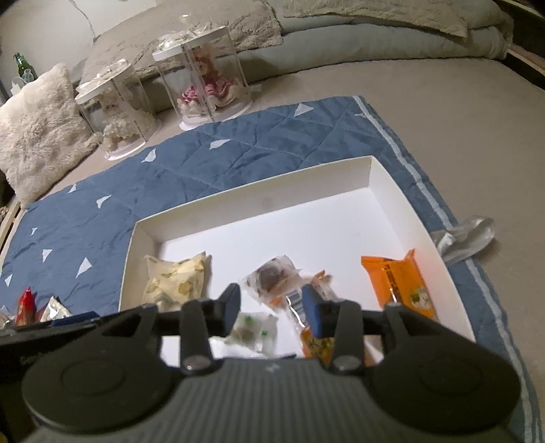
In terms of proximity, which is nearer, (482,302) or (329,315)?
(329,315)

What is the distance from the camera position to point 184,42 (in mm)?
391

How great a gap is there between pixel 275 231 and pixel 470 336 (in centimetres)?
24.2

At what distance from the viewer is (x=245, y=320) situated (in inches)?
9.05

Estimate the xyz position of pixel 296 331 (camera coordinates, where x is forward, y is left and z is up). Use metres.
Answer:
(0.229, -0.021, -0.095)

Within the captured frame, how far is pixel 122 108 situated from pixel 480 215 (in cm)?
79.2

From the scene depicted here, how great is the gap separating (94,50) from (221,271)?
38.76 inches

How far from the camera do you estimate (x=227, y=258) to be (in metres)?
0.298

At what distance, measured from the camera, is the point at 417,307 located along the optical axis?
0.188 m

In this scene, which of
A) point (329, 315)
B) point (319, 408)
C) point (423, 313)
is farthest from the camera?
point (423, 313)

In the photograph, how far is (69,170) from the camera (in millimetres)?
597

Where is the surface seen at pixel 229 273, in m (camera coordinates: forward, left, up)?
(0.285, 0.051, -0.047)

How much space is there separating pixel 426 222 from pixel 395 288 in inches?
4.93

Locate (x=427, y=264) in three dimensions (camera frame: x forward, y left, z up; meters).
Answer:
(0.210, -0.148, -0.031)

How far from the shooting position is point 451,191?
304mm

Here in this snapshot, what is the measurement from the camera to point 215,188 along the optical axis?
374 mm

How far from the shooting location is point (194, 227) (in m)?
0.327

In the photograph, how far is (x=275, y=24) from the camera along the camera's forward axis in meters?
0.573

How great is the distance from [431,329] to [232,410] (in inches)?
2.60

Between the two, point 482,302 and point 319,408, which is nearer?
point 319,408

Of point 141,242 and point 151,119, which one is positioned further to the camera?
point 151,119

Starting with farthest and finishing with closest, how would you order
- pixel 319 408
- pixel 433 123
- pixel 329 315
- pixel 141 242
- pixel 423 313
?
pixel 433 123 > pixel 141 242 > pixel 423 313 > pixel 329 315 > pixel 319 408

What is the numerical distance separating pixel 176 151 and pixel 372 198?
373 millimetres
